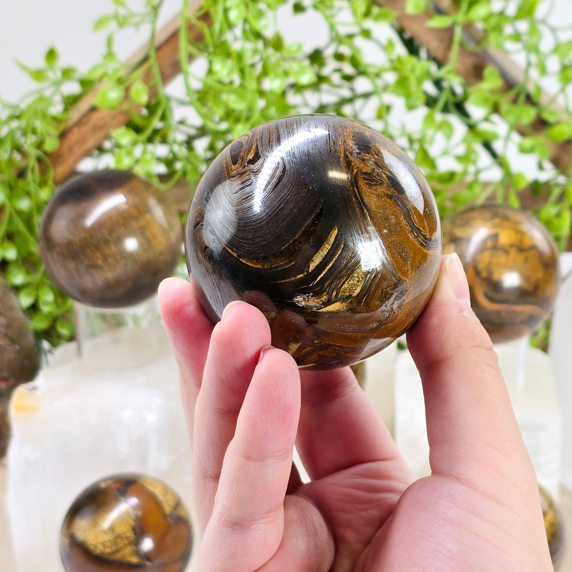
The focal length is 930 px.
[request] With the gripper opened to 0.03 m, will the polished stone sphere at (x=316, y=237) fit between the fingers? Write 1 for yes and 0 for no.
[reply] 0
[request] Could a parallel gripper set to 0.08 m close around the clear acrylic sphere stand at (x=117, y=334)? Write 1 for yes and 0 for no.
[reply] 1
[request] What is the true 3D distance from the polished stone sphere at (x=316, y=237) to the clear acrylic sphere stand at (x=117, y=334) (m)? Just the number.
[reply] 0.264
